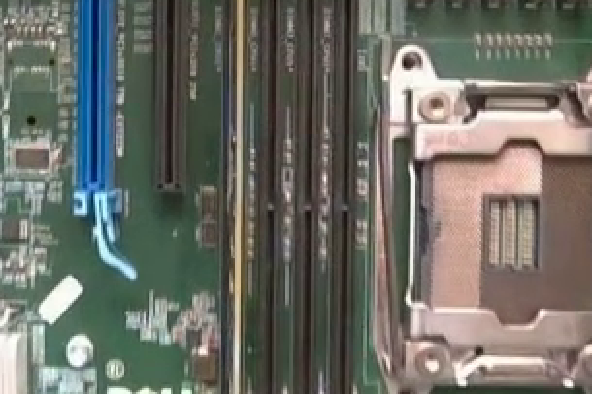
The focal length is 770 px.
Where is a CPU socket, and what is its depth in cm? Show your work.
Position in the image: (526, 189)
Endpoints: (512, 385), (518, 82)
Apparent span = sqrt((518 - 512)^2 + (385 - 82)^2) = 303 px
Real span: about 8.3 cm
Distance = focal length * real span / apparent span = 770 * 8.3 / 303 = 21.1 cm
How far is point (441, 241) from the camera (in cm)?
21.2
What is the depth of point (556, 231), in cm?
21.1
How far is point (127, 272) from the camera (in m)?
0.201
